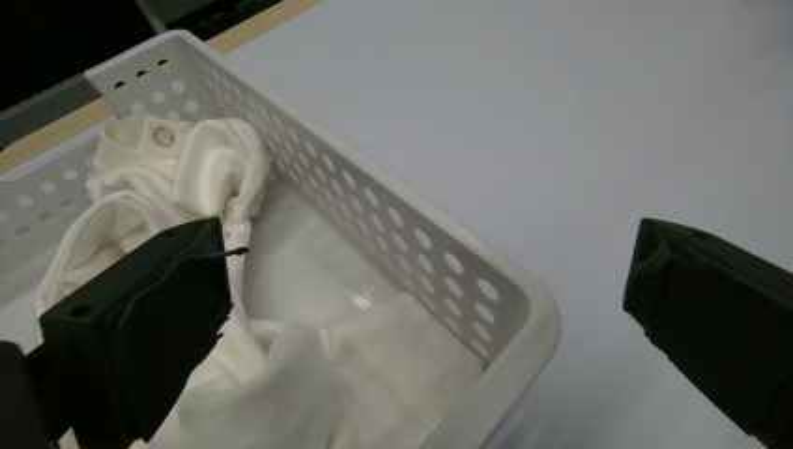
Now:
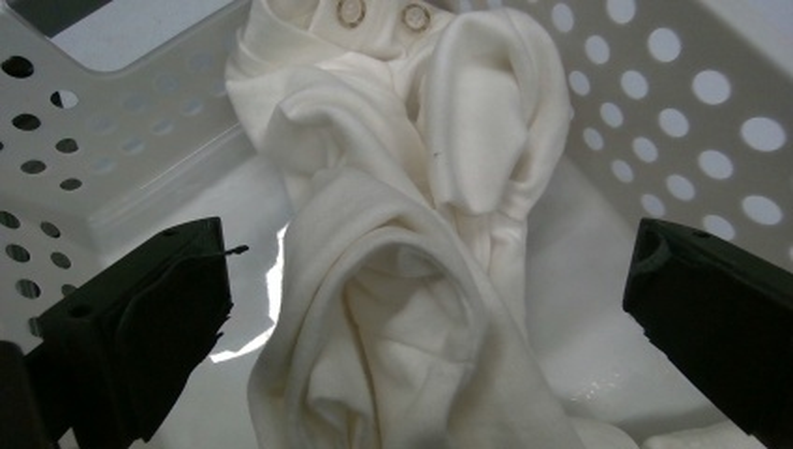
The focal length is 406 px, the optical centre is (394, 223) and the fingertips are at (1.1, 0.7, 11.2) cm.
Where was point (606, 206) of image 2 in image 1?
[318, 215]
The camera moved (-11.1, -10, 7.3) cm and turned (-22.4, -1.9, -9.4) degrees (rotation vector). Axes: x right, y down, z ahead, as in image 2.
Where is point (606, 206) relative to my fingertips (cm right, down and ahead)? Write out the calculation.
Match in image 1: (318, 215)
Lens distortion: small
Corrected for the turn = (318, 215) rotated by (22.4, 1.9, 9.4) degrees = (342, 35)
Disparity in x = 342 − 606 = -264 px
Pixels from centre = 342 − 394 = -52 px
Depth = (focal length × move right − pixels from centre × move ahead) ÷ disparity = (406 × (-11.1) − (-52) × 7.3) ÷ (-264) = (-4506.6 − (-379.6)) ÷ (-264) = -4127 ÷ (-264) = 15.6 cm
Right of the camera = (x − centre x) × depth ÷ focal length = (606 − 394) × 15.6 ÷ 406 = 8.1 cm
Down from the camera = (y − centre y) × depth ÷ focal length = (206 − 223) × 15.6 ÷ 406 = -0.7 cm
Offset = (right, down, depth) − fingertips = (8.1, -0.7, 15.6) − (1.1, 0.7, 11.2) = (7.0, -1.4, 4.4) cm
Between the fingers? no
